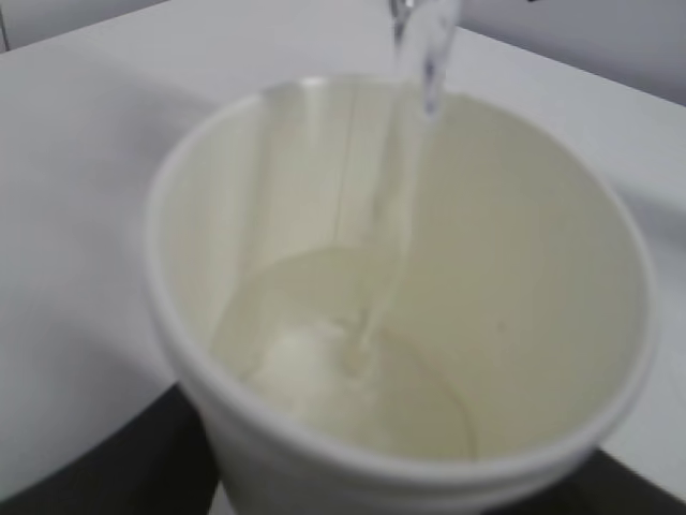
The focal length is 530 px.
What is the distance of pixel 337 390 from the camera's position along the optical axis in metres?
0.14

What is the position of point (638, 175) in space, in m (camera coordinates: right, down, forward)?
(0.230, -0.050, 0.414)

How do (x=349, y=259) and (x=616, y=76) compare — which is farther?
(x=616, y=76)

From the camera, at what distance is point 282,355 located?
0.14 meters

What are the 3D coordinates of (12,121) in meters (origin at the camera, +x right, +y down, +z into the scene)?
(-0.197, -0.070, 0.317)

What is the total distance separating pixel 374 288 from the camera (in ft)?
0.46

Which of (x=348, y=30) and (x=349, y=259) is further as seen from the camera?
(x=348, y=30)

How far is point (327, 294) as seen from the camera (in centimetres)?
14.0

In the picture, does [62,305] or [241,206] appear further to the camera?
[62,305]

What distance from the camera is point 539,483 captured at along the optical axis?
7.3 centimetres

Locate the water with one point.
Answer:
(414, 161)

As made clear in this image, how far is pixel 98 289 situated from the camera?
0.23 meters

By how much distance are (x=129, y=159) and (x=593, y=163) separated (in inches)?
13.32

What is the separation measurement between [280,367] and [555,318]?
0.251 ft

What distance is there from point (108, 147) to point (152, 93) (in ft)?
0.24

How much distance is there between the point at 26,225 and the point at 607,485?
10.45 inches

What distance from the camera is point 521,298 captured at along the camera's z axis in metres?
0.10

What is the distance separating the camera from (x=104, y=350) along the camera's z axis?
8.35 inches
